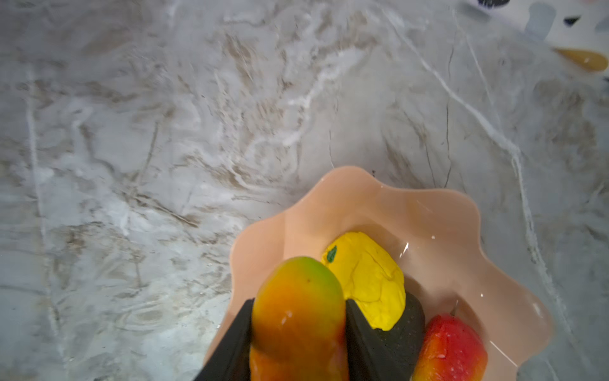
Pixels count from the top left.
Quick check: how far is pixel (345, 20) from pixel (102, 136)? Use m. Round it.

roughly 0.32 meters

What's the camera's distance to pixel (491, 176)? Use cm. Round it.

roughly 23 centimeters

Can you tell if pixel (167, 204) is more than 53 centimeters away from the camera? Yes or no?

no

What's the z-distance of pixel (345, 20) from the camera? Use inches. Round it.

roughly 10 inches

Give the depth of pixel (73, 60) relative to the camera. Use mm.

roughly 261 millimeters

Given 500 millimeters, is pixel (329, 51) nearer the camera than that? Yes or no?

yes

